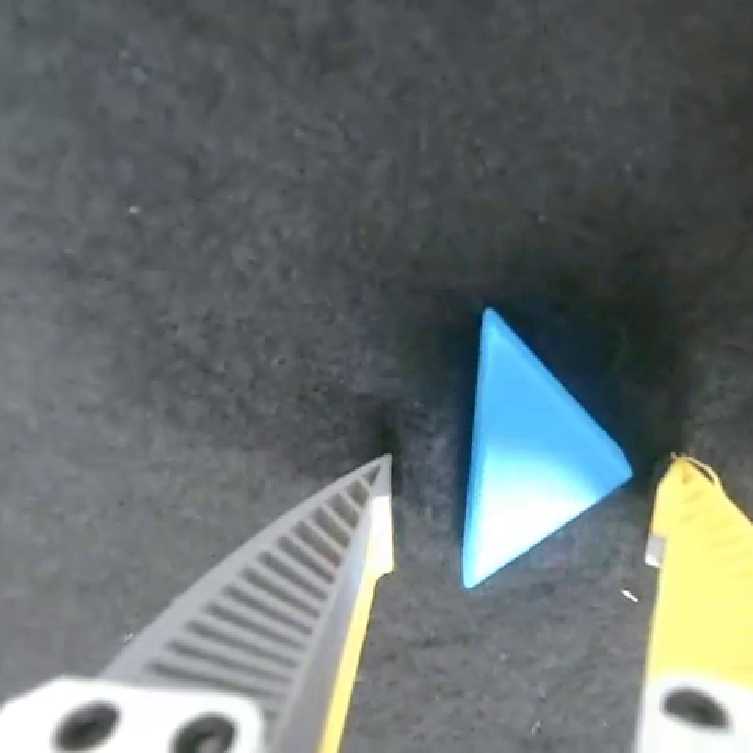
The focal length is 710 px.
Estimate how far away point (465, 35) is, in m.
0.085
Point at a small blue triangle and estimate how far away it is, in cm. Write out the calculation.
Position in the image: (534, 447)
Edge pixels: (471, 447), (627, 460)
Apparent size = √((627 - 471)² + (460 - 447)²) = 157 px
Real size ≈ 2.4 cm
Distance from the camera = focal length × real size / apparent size = 710 × 2.4 / 157 = 10.9 cm
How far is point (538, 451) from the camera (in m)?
0.107
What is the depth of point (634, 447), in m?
0.111
